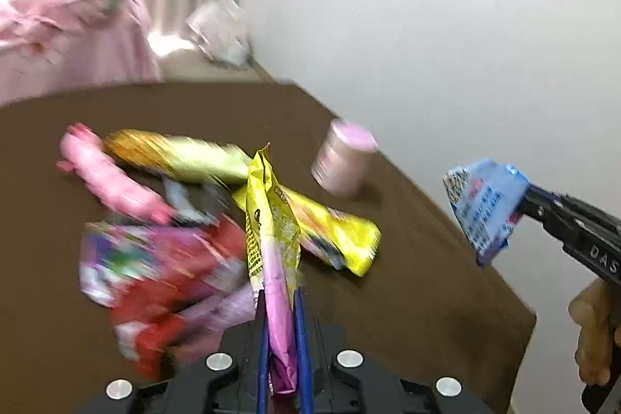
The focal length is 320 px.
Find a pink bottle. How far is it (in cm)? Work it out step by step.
Location: (344, 157)
Opposite edges: (321, 148), (367, 168)
Apparent span = √((367 − 321)² + (168 − 148)²) = 50 px
Actual span ≈ 5.5 cm
Distance = focal length × actual span / apparent span = 320 × 5.5 / 50 = 35.2 cm
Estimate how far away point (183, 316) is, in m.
0.184
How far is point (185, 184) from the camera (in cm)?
29.7
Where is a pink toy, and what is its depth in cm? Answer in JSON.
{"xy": [81, 148], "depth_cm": 25.8}
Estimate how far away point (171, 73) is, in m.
1.611
